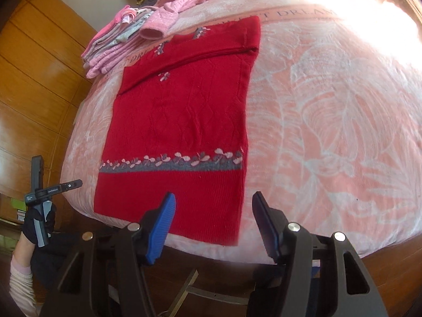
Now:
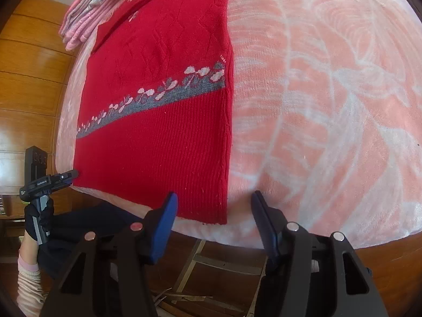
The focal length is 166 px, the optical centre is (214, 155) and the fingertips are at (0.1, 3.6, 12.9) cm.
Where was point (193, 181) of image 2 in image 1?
[218, 221]
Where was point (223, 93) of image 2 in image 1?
[240, 172]
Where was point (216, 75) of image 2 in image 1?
[237, 159]
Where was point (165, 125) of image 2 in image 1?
[199, 185]
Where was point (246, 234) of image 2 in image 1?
[249, 252]
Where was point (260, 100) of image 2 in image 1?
[261, 178]
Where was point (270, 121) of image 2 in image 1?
[265, 190]
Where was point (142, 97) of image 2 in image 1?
[179, 160]
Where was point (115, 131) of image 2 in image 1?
[151, 180]
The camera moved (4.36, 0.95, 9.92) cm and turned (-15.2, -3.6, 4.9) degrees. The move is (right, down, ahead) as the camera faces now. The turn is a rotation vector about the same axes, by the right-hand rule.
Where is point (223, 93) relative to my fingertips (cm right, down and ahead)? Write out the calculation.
Match in image 1: (240, 172)
Lens distortion: too large to triangulate
Estimated depth ~ 12.8 cm
Right of the camera ~ 0.7 cm
Down from the camera ~ -5.0 cm
From the fingertips = (right, down, depth) - fingertips = (0.7, -5.0, 12.8) - (0.1, 3.6, 12.9) = (0.6, -8.6, -0.1) cm
Is that point where the fingertips would close? no
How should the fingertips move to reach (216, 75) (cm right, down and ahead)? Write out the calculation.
Match in image 1: (237, 159)
Lens distortion: too large to triangulate
Estimated depth ~ 13.2 cm
Right of the camera ~ 0.2 cm
Down from the camera ~ -6.9 cm
From the fingertips = (right, down, depth) - fingertips = (0.2, -6.9, 13.2) - (0.1, 3.6, 12.9) = (0.1, -10.5, 0.3) cm
Is that point where the fingertips would close? no
